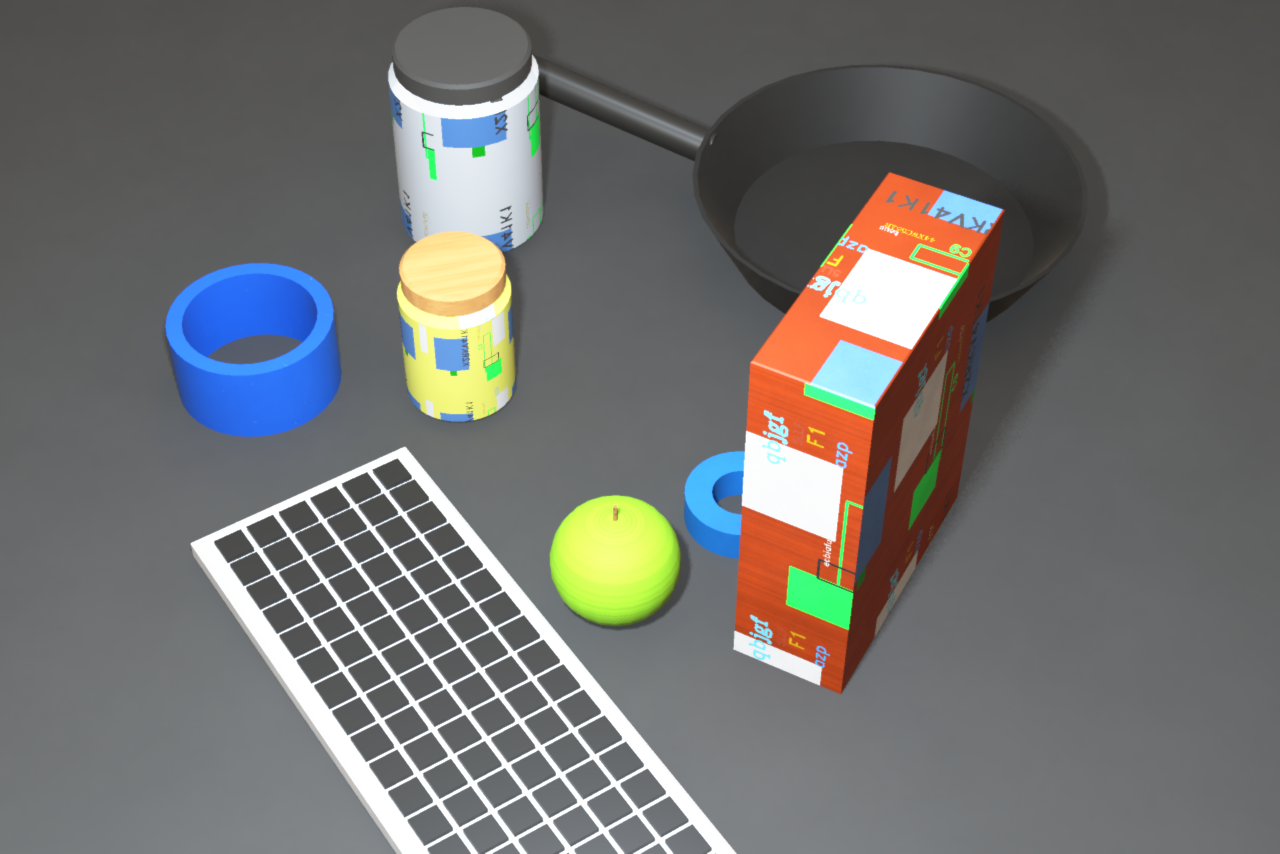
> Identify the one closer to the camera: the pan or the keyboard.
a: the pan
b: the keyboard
b
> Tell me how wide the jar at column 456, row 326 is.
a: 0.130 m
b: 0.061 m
b
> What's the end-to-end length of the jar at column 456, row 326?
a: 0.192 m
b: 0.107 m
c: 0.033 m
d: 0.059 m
b
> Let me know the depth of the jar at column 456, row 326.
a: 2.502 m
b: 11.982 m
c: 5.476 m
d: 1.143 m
d
